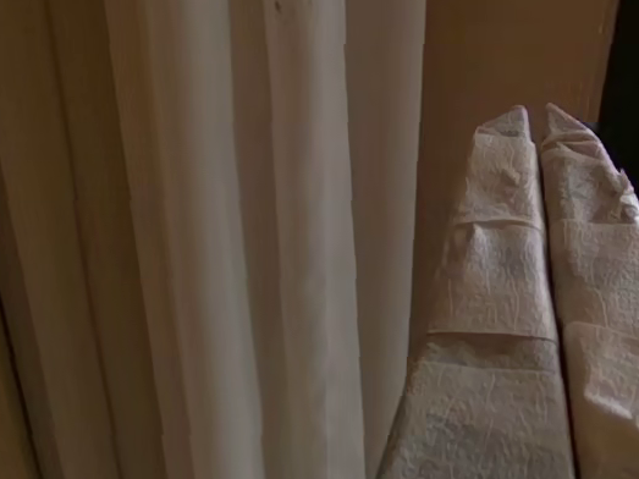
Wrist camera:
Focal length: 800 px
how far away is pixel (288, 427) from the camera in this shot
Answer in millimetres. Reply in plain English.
The estimated depth of pixel (288, 427) from the camera is 559 millimeters.

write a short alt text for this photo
Two tape-wrapped gripper fingers point toward pale hanging drapes in a dim room.

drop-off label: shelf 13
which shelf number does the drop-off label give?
shelf 13

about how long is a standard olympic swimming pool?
An olympic swimming pool is 50 metres long.

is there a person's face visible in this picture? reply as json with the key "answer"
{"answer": "no"}

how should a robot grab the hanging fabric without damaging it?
pinch a fold gently, don't yank

